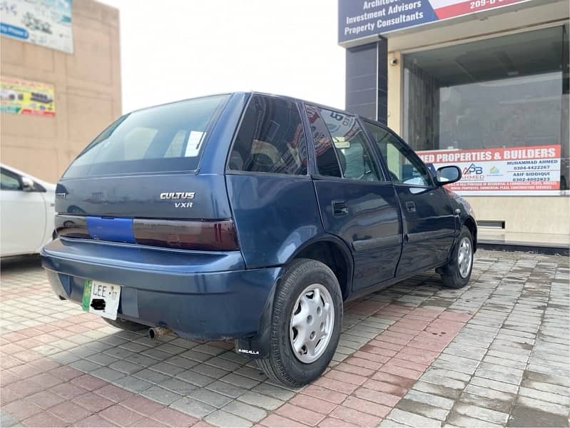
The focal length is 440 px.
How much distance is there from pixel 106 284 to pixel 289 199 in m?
1.14

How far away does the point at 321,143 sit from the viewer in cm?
298

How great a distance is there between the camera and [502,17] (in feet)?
25.6

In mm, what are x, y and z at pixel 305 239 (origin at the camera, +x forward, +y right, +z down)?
(2551, 119, 146)

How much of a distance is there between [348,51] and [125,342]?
7.23 m

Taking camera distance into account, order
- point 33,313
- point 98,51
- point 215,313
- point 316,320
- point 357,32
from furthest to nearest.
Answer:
point 98,51 → point 357,32 → point 33,313 → point 316,320 → point 215,313

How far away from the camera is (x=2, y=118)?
44.4 ft

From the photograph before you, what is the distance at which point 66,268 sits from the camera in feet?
8.86

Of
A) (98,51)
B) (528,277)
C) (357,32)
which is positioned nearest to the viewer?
(528,277)

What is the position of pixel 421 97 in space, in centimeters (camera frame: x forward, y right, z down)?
(992, 305, -261)

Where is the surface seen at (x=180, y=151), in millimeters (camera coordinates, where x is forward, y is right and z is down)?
(2498, -588, -352)

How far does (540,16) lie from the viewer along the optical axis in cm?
784

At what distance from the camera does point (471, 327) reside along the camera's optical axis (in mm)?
3670

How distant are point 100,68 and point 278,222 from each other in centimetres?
1644

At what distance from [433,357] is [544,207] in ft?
20.2

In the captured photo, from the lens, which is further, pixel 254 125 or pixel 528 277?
pixel 528 277

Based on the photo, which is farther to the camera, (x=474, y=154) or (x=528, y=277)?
(x=474, y=154)

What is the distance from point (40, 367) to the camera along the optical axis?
2.93 meters

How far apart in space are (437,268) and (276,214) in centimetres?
308

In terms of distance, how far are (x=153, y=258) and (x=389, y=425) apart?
146 centimetres

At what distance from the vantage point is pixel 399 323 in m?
3.80

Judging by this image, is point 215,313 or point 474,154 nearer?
point 215,313

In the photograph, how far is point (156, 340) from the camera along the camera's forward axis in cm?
342
